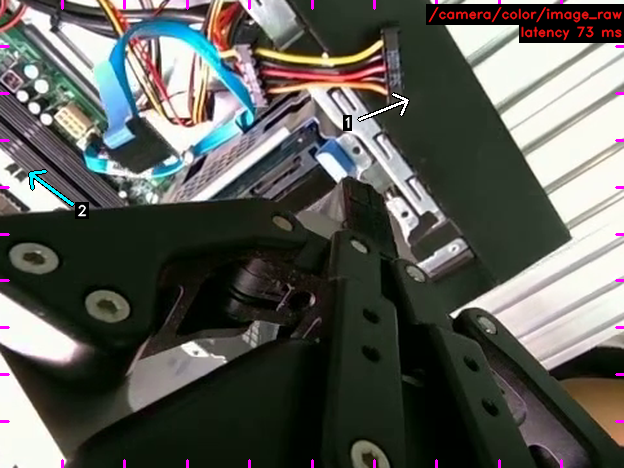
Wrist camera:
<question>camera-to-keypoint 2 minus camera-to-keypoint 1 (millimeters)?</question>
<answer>About 172mm.</answer>
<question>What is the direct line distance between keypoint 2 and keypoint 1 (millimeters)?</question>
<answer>About 283mm.</answer>
